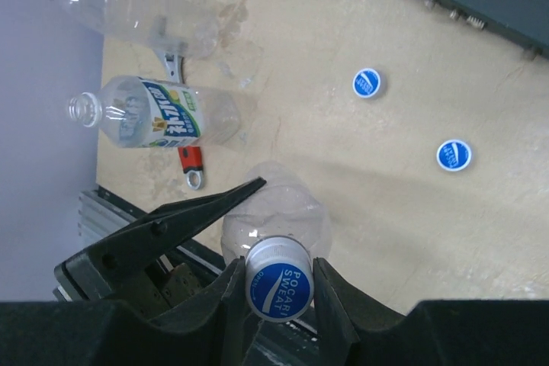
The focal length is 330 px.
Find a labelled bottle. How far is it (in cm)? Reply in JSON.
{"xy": [150, 113], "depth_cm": 32.2}
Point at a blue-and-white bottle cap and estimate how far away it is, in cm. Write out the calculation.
Position in the image: (454, 152)
Opposite edges: (454, 139), (454, 171)
Apparent size = 171 − 139 = 32 px
Real size ≈ 2.8 cm
Distance = focal length × real size / apparent size = 330 × 2.8 / 32 = 28.9 cm
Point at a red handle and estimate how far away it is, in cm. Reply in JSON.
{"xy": [188, 162], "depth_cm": 48.1}
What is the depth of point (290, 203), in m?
0.201
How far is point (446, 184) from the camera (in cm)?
32.0
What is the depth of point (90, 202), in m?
0.657
